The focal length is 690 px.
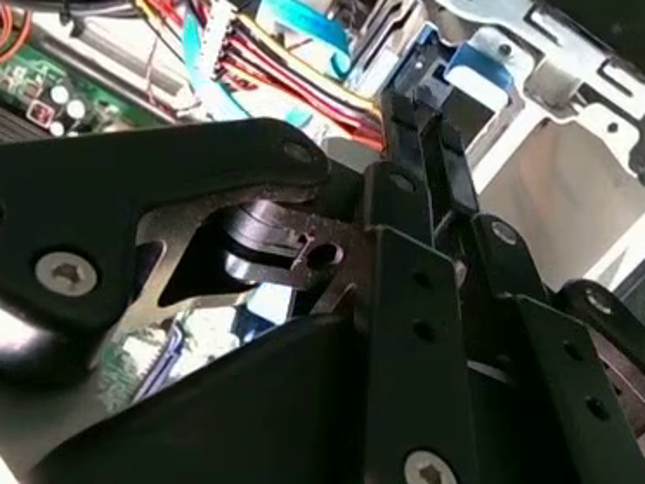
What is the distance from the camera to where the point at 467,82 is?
16.5 cm

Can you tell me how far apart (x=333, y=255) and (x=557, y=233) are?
16.5 cm

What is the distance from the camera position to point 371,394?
0.235 feet

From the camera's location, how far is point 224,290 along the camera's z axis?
0.362ft

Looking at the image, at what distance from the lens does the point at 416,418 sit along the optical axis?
7.1 centimetres

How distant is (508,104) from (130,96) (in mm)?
214

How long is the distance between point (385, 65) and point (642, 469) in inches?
4.92

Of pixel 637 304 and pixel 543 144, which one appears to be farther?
pixel 543 144

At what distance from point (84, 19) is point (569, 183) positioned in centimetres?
23.1

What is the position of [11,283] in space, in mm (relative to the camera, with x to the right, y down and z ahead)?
(-30, 4, 69)

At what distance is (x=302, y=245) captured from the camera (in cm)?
11.2

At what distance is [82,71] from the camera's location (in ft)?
1.080

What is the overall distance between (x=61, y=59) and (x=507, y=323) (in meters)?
0.290

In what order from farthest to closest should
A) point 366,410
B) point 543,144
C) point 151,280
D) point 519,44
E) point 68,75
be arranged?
point 68,75
point 543,144
point 519,44
point 151,280
point 366,410

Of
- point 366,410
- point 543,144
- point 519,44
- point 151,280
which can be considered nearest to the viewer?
point 366,410

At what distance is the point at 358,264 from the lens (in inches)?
3.81

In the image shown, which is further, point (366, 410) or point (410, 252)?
point (410, 252)

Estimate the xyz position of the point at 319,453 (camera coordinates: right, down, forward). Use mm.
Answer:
(0, 21, 71)

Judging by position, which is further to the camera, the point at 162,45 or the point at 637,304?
the point at 162,45

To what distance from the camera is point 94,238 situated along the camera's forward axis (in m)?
0.078

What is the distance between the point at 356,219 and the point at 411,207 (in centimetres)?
1.0

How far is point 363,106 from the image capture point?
16.0 centimetres

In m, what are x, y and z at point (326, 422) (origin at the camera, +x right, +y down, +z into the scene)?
(0.001, 0.019, 0.075)
